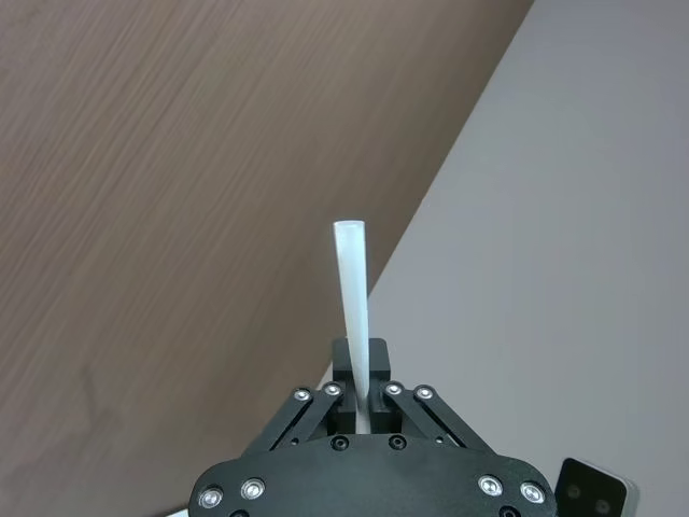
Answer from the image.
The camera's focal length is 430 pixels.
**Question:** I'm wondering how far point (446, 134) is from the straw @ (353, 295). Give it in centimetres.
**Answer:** 68.7 cm

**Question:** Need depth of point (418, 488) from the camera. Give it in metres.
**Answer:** 0.110 m

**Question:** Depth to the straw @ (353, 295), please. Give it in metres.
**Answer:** 0.151 m

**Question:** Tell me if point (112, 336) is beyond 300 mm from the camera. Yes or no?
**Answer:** Yes

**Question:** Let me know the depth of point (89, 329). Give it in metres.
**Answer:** 0.341 m

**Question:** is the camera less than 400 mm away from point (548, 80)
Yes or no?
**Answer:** No

